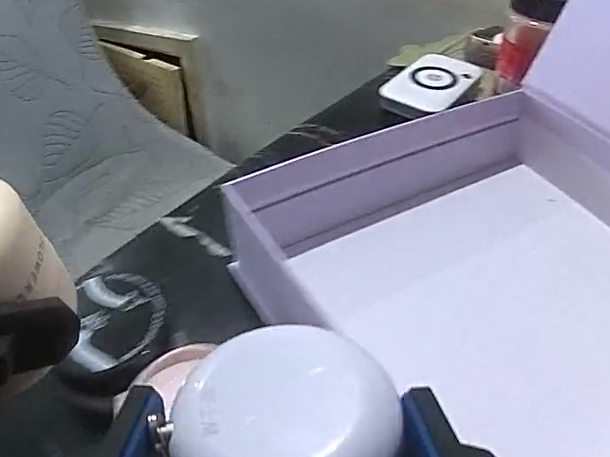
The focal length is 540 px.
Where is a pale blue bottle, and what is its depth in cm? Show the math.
Pixel: (289, 431)
Edge pixels: (166, 450), (404, 428)
Apparent span = sqrt((404 - 166)**2 + (450 - 428)**2) = 239 px
True span ~ 4.7 cm
Distance = focal length * true span / apparent span = 540 * 4.7 / 239 = 10.6 cm
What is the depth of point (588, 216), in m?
0.314
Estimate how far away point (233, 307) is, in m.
0.290
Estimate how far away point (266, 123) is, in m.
0.860
